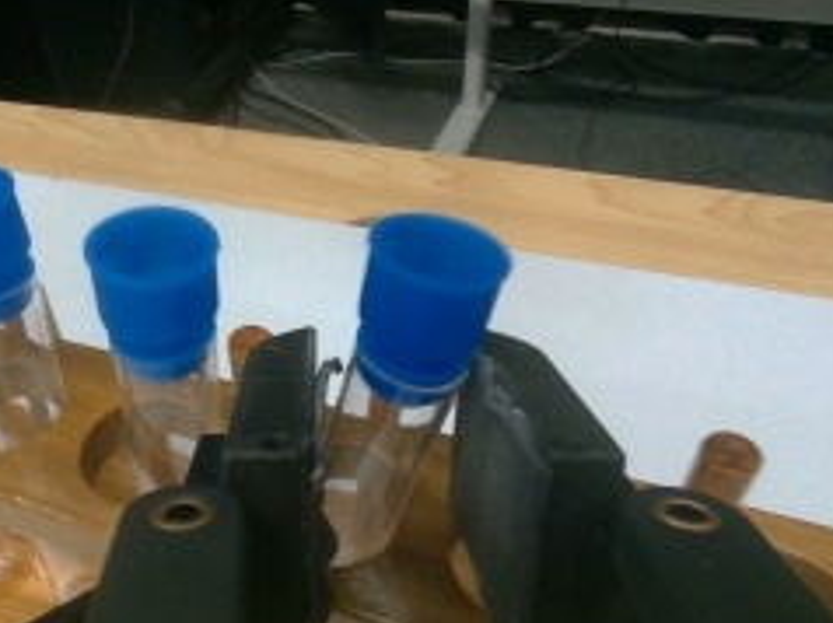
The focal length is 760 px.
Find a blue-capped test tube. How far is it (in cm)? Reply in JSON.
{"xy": [435, 260], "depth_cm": 7.6}
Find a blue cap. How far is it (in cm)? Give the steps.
Pixel: (152, 246)
Edge pixels: (152, 208), (152, 376)
Span in the image = 376 − 208 = 168 px
Actual span ≈ 1.8 cm
Depth = focal length × actual span / span in the image = 760 × 1.8 / 168 = 8.1 cm
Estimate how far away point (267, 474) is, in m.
0.07
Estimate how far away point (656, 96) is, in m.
1.67
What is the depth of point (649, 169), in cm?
146.6
